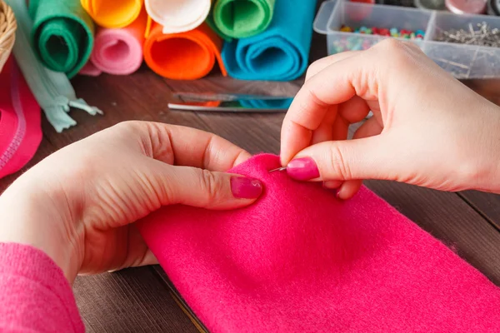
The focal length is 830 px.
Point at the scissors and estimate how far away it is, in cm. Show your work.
Location: (230, 102)
Opposite edges: (168, 104), (290, 102)
Size in pixels = √((290 - 168)² + (104 - 102)²) = 122 px
Physical size ≈ 8.9 cm
Depth = focal length × physical size / size in pixels = 830 × 8.9 / 122 = 60.5 cm
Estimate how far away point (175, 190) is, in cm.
46.5
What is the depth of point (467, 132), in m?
0.441
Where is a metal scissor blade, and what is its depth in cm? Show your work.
Location: (225, 96)
Opposite edges: (173, 96), (292, 97)
Size in pixels = √((292 - 173)² + (97 - 96)²) = 119 px
Physical size ≈ 8.8 cm
Depth = focal length × physical size / size in pixels = 830 × 8.8 / 119 = 61.4 cm
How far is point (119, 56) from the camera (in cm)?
64.0
